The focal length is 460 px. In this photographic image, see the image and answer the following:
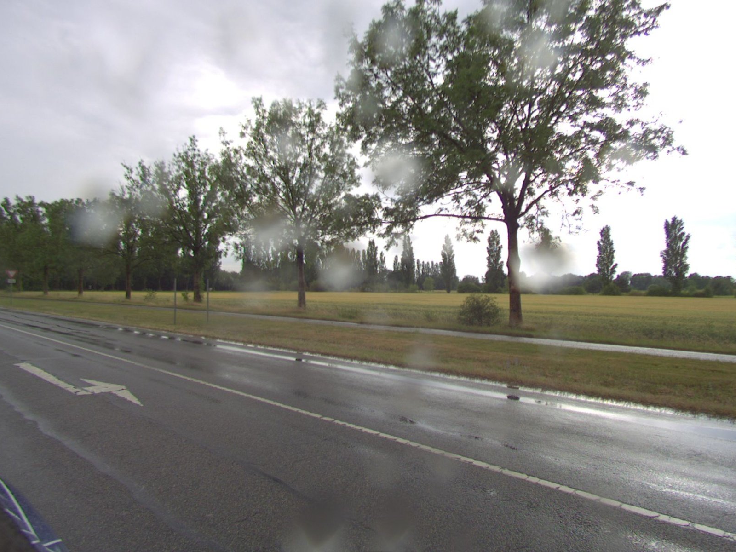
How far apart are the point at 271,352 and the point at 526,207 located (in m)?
14.0

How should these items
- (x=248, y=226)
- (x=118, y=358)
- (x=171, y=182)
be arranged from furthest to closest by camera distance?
1. (x=171, y=182)
2. (x=248, y=226)
3. (x=118, y=358)

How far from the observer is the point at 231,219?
2670 centimetres

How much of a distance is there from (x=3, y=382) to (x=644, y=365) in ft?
37.1

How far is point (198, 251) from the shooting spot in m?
36.4

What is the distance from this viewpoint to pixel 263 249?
976 inches

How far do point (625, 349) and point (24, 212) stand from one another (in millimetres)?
72543

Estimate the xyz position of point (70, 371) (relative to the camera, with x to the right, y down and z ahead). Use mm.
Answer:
(-4992, 1568, 7838)

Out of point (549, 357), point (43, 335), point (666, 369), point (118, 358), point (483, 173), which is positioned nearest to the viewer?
point (666, 369)

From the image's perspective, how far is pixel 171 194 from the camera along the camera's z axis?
3404 cm

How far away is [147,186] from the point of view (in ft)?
119

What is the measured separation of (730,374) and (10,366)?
1308 centimetres

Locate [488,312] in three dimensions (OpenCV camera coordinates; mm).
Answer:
(5120, 1502, 19275)

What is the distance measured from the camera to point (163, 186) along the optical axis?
112 feet

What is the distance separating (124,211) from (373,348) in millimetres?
39661

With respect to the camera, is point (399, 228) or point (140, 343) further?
point (399, 228)

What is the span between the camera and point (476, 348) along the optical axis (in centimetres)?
1202

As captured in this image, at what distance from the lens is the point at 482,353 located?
11140 millimetres

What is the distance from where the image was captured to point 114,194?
43753mm

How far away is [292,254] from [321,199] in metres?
5.00

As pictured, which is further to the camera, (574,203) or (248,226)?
(248,226)

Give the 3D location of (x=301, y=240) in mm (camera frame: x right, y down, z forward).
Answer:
(-3788, -1983, 26708)

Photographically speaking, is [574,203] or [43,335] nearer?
[43,335]
